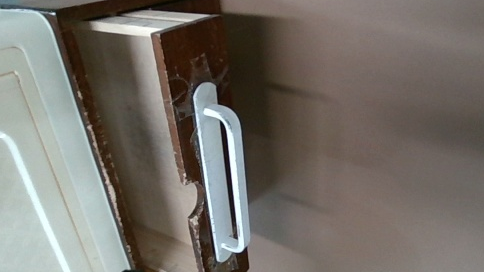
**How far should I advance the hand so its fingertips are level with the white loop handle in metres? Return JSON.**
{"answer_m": 0.234}

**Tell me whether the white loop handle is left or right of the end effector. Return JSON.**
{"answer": "left"}

